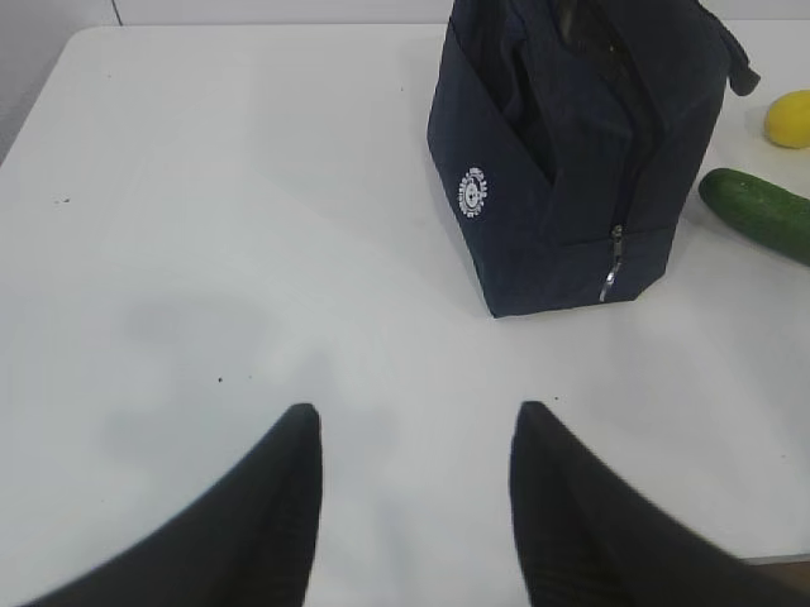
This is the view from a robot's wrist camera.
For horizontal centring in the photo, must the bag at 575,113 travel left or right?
left

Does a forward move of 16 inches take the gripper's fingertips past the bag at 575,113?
yes

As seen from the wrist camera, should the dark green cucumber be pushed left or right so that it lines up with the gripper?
left

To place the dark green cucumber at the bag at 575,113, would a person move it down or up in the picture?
up

